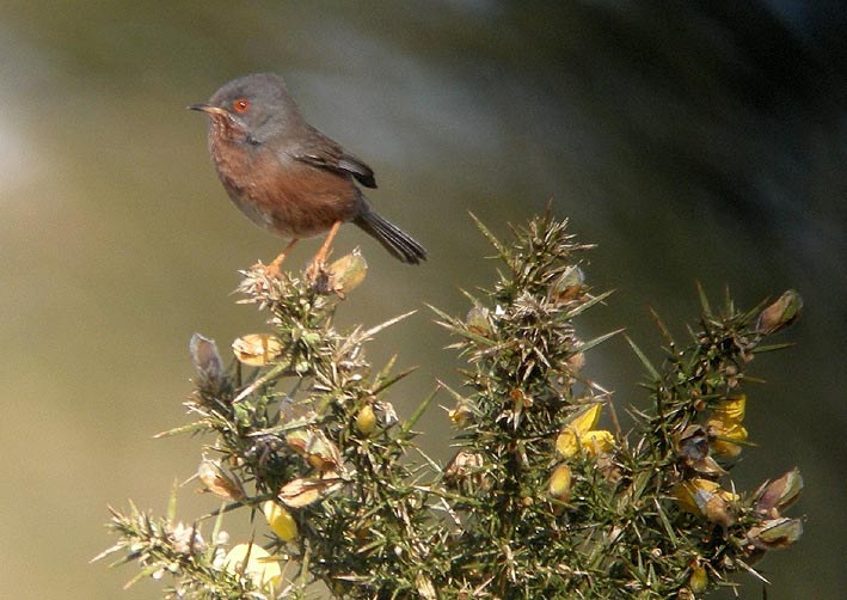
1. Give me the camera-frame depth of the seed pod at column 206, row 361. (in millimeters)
445 millimeters.
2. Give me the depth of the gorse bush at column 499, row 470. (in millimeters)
451 millimeters.
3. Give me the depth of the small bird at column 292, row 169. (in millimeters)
629 millimeters.
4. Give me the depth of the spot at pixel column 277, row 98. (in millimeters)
622 millimeters.
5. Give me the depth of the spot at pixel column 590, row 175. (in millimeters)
817 millimeters.
